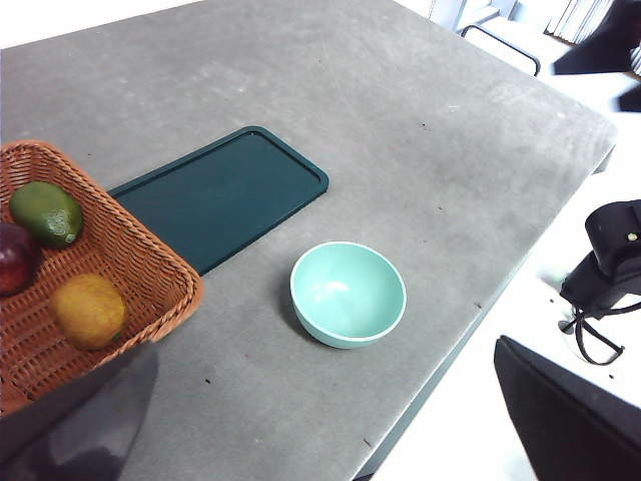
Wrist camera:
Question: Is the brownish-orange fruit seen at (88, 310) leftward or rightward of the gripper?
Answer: Left.

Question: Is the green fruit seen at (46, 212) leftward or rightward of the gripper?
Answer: Left.

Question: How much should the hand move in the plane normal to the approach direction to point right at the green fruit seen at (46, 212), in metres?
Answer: Left: 0.275 m, down: 0.059 m.

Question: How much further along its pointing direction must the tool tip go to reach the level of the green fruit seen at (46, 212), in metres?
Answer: 0.322 m.

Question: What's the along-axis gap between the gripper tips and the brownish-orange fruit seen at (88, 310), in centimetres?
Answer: 24.3 cm.

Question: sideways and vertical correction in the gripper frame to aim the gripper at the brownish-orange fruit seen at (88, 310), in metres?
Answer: Left: 0.207 m, down: 0.123 m.

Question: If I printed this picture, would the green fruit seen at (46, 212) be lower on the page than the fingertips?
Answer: No.

